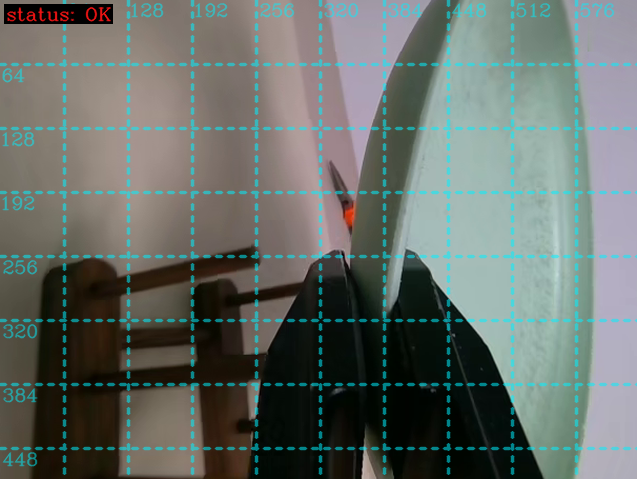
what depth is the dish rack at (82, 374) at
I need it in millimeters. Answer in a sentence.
The z-distance from the camera to the dish rack at (82, 374) is 156 millimetres.
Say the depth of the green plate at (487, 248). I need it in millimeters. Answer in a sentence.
The photo places the green plate at (487, 248) at a depth of 165 millimetres.
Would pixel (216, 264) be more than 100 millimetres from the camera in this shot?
Yep.
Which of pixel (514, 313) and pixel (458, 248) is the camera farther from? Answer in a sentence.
Between pixel (514, 313) and pixel (458, 248), the one lying at greater depth is pixel (514, 313).
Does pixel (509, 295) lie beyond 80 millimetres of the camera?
Yep.
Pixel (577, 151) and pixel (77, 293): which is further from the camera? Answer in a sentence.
Looking at pixel (577, 151) and pixel (77, 293), the one further back is pixel (577, 151).
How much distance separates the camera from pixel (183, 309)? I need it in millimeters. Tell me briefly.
Pixel (183, 309) has a depth from the camera of 242 millimetres.
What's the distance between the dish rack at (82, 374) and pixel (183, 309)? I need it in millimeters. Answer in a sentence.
A straight line from the dish rack at (82, 374) to pixel (183, 309) would be 87 millimetres long.
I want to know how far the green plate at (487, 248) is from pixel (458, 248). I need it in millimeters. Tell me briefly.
The green plate at (487, 248) and pixel (458, 248) are 25 millimetres apart.
